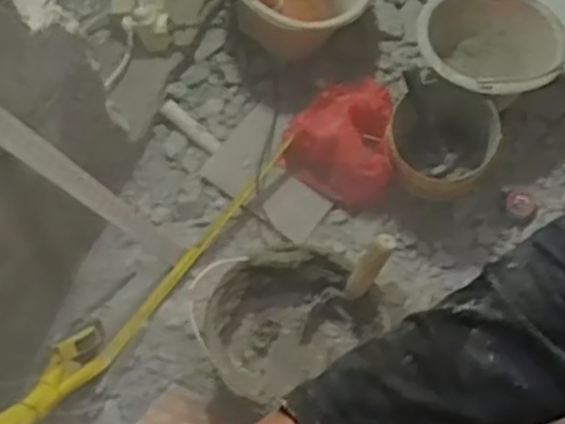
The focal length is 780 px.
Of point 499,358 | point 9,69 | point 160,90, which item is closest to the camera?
point 499,358

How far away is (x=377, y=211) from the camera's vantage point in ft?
4.615

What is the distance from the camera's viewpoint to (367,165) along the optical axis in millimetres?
1338

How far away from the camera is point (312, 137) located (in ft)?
4.456

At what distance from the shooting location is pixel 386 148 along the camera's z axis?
1.305 m

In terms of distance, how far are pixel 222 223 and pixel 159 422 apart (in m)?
0.369

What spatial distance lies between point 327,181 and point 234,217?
18.0 centimetres

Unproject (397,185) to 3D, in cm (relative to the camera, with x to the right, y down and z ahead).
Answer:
(19.8, -4.6, 134.4)

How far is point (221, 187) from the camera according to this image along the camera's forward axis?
4.690 ft

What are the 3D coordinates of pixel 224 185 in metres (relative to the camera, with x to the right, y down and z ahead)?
(-0.106, -0.049, 1.430)

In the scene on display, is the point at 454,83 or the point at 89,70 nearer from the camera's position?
the point at 89,70

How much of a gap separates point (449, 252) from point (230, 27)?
0.574 m

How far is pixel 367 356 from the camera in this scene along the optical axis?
38.9 cm

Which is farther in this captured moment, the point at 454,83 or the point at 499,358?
the point at 454,83

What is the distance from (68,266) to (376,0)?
0.753 meters

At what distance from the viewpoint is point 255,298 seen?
3.992ft

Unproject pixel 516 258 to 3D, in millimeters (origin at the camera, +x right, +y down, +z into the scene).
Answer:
(121, 24, 403)

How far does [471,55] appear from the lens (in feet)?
4.574

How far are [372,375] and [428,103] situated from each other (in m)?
1.013

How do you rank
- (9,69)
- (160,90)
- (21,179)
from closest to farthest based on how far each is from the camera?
(9,69) → (21,179) → (160,90)

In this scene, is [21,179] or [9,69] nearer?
[9,69]

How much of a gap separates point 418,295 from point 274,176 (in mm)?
329

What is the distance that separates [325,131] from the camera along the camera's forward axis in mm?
1340
